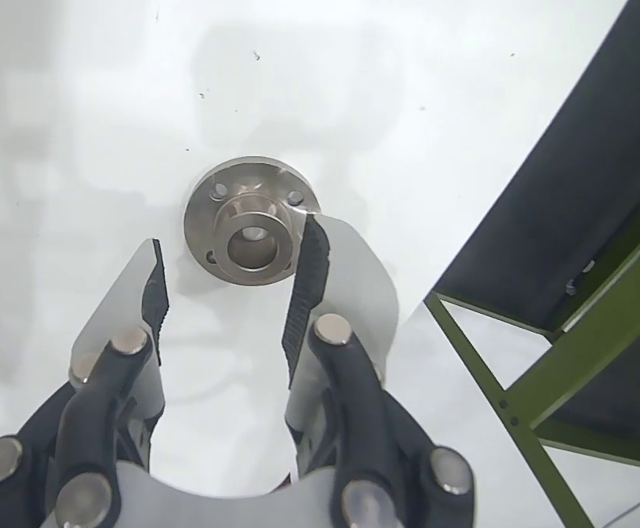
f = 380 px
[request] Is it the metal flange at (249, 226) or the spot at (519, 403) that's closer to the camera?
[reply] the metal flange at (249, 226)
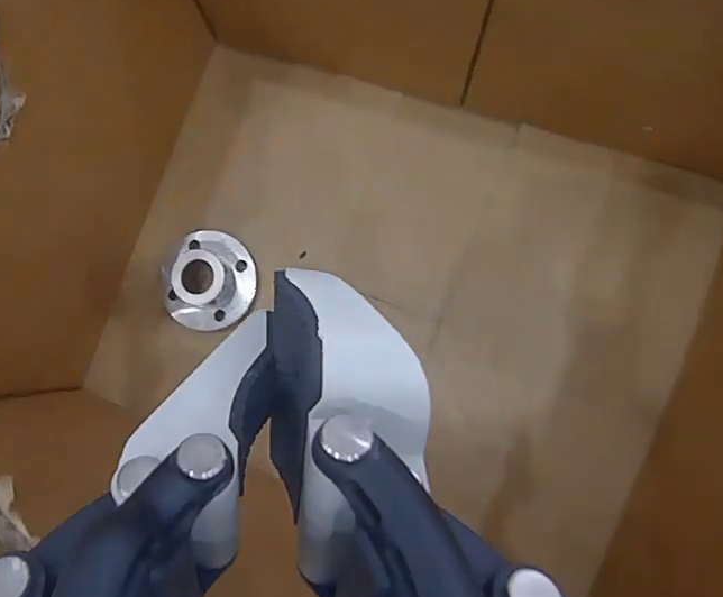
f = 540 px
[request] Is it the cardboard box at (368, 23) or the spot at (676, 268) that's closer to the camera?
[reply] the cardboard box at (368, 23)
